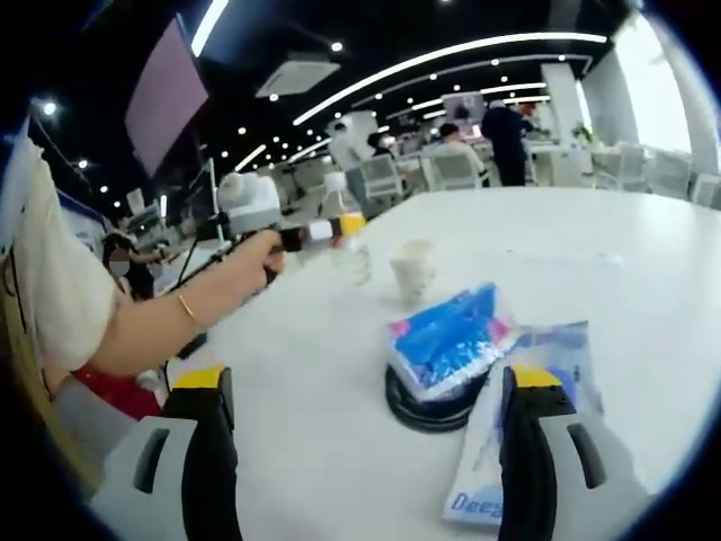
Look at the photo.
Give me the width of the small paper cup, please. ~5.7 cm
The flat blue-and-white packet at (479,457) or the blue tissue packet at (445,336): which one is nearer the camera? the flat blue-and-white packet
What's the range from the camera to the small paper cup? ~32.4 cm
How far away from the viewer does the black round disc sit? ~18.7 cm
